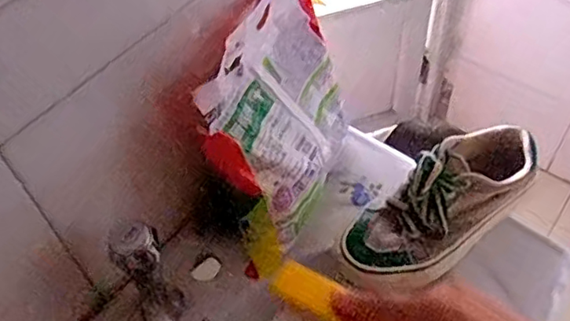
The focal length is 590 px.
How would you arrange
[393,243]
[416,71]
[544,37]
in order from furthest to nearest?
[416,71], [544,37], [393,243]

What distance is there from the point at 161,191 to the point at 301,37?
21.2 centimetres

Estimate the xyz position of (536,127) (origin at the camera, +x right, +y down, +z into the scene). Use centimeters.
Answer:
(61.9, -8.0, 144.2)

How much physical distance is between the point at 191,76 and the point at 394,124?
3.787 feet

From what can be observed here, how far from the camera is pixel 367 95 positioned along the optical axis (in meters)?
1.56

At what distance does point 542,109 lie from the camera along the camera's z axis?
1.40m

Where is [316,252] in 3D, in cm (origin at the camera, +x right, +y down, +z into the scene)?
(3.2, 9.5, 60.5)

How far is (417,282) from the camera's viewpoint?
1.840ft

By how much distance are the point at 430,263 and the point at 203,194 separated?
22.9 centimetres

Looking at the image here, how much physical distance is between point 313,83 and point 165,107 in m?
0.17

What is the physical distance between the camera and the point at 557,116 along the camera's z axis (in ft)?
4.53

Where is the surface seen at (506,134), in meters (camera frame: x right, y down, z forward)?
(0.227, -0.027, 0.601)

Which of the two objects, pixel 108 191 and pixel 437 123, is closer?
pixel 108 191

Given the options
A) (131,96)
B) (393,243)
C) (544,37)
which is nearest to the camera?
(131,96)

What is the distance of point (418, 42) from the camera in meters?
1.42

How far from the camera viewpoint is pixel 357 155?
2.219ft

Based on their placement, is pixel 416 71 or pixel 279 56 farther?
pixel 416 71

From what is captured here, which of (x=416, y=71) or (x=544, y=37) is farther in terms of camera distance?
(x=416, y=71)

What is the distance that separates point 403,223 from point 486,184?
9.0 cm

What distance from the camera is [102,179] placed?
53.4cm

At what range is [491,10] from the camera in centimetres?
131.4

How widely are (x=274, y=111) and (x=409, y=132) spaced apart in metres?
1.14

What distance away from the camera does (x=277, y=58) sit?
0.58 meters
